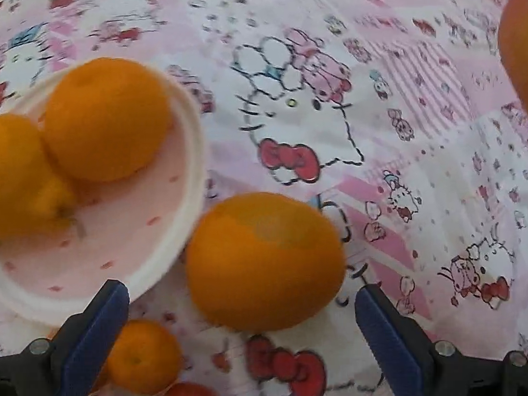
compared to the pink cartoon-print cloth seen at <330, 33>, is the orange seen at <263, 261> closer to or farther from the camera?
closer

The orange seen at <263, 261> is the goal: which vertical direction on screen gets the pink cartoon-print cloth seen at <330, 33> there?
down

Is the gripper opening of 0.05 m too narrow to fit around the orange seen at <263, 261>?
yes

